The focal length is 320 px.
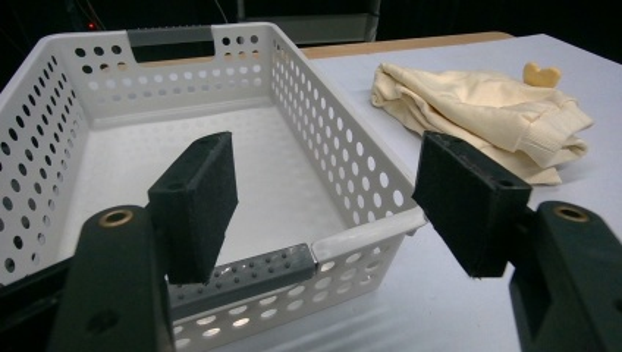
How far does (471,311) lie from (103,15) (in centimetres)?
175.3

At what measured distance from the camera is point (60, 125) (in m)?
0.25

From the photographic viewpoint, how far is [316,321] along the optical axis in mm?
185

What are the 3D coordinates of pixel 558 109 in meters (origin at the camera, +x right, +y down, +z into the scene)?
(0.235, -0.064, 0.300)

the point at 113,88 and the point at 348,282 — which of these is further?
the point at 113,88

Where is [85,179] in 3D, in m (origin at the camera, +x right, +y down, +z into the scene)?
(-0.186, 0.003, 0.261)

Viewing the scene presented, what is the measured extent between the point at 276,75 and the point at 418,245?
0.23 metres

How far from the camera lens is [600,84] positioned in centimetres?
47.3

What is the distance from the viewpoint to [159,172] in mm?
273

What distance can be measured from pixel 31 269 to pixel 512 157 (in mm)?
354

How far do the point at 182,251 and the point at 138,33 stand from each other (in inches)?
11.70

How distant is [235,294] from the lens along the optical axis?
0.375 feet

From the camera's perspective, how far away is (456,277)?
0.21 metres

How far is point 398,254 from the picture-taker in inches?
8.79

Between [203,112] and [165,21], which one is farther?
[165,21]

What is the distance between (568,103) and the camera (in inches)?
11.90

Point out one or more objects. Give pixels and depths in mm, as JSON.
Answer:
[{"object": "empty white perforated basket", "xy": [131, 156], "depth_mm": 288}]

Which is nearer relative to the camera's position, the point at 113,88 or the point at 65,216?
the point at 65,216
